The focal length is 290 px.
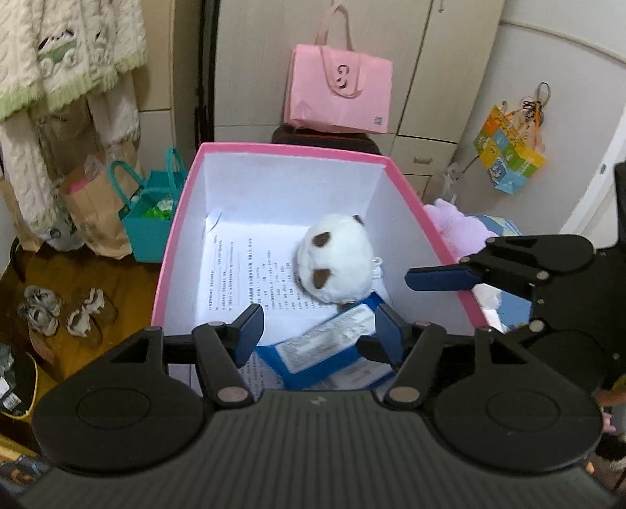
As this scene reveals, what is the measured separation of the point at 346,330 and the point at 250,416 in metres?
0.201

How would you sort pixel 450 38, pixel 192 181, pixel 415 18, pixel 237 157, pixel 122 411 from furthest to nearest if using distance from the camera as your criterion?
pixel 450 38 → pixel 415 18 → pixel 237 157 → pixel 192 181 → pixel 122 411

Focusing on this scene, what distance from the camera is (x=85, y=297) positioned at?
0.839m

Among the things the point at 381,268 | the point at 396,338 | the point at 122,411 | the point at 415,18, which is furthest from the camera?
the point at 415,18

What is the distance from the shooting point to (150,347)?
3.05 inches

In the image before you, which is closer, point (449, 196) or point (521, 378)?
point (521, 378)

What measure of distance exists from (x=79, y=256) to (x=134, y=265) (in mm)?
313

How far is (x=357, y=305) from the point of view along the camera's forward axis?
0.877ft

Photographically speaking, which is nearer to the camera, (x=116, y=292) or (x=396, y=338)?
(x=396, y=338)

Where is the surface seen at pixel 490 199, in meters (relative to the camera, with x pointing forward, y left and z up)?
(1.034, -0.713, 0.172)

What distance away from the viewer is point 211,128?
0.929 m

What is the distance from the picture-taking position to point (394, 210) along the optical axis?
0.299 m

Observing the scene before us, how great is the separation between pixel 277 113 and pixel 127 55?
0.559m

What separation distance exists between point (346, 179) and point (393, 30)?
827mm

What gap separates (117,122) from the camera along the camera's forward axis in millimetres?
800

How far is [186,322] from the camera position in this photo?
0.202 m

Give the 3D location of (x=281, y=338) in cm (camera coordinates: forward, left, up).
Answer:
(25.4, 3.1, -8.8)

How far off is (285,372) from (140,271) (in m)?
1.081

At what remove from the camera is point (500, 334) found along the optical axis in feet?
0.279

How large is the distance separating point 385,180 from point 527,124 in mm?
854

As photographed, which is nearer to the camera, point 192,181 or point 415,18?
point 192,181

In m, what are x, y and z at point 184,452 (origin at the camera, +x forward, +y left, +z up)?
(0.039, 0.024, -0.038)

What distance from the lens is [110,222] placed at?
78.2cm
